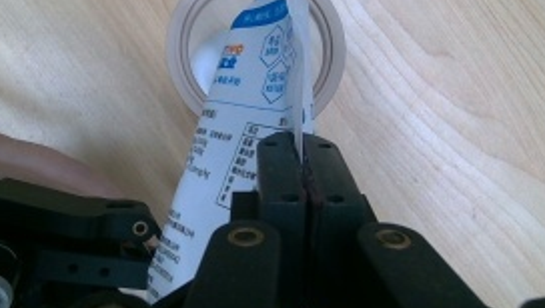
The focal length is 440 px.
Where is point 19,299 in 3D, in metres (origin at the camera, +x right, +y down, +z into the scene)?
(-0.079, 0.046, 0.133)

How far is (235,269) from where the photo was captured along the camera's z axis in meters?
0.066

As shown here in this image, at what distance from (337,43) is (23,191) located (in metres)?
0.138

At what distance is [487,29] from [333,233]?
0.895 feet

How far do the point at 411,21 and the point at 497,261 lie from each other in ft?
0.563

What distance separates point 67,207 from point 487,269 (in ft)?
0.889

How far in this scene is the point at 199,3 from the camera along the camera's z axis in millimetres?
187

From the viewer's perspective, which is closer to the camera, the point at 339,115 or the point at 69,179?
the point at 69,179

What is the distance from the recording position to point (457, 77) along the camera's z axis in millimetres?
296

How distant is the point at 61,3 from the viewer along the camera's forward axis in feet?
0.891

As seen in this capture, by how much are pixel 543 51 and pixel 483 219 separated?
122 millimetres

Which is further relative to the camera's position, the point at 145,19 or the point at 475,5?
the point at 475,5

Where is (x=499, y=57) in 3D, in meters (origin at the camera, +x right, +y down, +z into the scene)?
(0.154, -0.066, 0.298)

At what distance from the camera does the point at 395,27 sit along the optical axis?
0.957 ft

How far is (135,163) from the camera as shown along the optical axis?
27.5 centimetres

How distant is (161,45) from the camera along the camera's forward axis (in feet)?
0.909

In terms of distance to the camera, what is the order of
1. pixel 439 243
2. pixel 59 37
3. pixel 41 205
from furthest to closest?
pixel 439 243
pixel 59 37
pixel 41 205

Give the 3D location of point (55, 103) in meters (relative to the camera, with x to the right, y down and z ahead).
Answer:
(-0.138, -0.032, 0.271)

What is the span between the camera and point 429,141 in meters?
0.293

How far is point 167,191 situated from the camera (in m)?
0.277

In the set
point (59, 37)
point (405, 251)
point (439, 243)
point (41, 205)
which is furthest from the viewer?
point (439, 243)

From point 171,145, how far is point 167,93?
3.3cm

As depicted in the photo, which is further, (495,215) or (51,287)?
(495,215)
